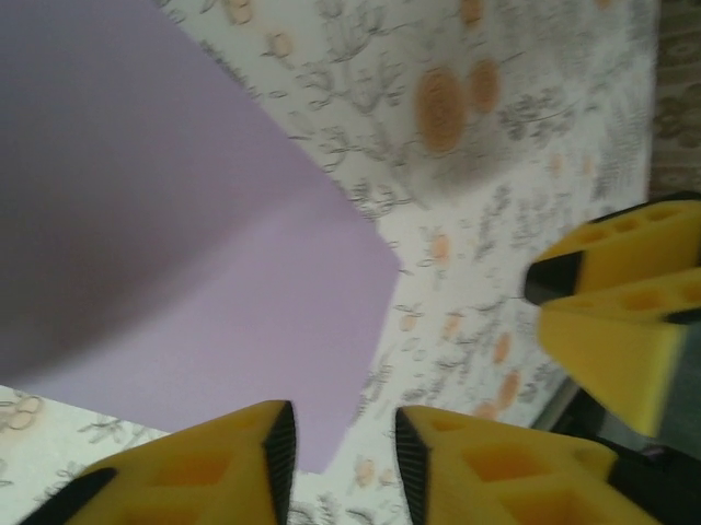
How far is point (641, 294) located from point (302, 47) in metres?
0.133

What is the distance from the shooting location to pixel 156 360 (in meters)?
0.129

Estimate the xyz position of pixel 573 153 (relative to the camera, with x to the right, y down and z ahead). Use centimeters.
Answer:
(16.3, -8.1, 31.4)

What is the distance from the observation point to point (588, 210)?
1.158 ft

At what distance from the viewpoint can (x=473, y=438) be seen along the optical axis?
71 mm

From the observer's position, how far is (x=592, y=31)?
30.6cm

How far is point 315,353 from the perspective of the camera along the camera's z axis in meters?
0.173

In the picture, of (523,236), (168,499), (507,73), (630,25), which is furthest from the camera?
(630,25)

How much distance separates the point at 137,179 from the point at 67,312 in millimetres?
40

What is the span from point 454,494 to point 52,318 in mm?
106

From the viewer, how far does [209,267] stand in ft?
0.448

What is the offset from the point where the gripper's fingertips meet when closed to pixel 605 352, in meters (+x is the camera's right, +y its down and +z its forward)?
(0.067, -0.010, 0.022)

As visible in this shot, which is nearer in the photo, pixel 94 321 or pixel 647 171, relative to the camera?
pixel 94 321

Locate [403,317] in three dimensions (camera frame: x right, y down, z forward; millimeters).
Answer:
(24, 26, 208)

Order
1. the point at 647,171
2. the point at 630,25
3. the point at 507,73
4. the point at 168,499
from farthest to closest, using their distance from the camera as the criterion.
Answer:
the point at 647,171 > the point at 630,25 > the point at 507,73 > the point at 168,499

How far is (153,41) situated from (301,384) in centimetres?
12.7

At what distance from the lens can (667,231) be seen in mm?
144

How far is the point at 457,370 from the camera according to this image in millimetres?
249

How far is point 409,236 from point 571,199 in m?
0.190

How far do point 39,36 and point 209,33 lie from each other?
0.043 meters

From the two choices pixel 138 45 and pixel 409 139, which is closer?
pixel 138 45

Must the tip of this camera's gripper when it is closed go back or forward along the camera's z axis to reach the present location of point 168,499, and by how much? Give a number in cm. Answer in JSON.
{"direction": "back", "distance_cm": 3.7}

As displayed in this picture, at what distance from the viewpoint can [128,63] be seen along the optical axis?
0.369 feet

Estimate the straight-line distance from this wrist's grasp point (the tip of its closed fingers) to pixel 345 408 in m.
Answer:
0.101

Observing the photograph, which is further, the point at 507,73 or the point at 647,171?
the point at 647,171

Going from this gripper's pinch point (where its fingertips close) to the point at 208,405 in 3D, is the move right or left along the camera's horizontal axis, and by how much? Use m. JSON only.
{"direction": "left", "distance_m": 0.051}

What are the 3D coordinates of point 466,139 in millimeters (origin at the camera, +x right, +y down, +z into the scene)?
(58, -64, 220)
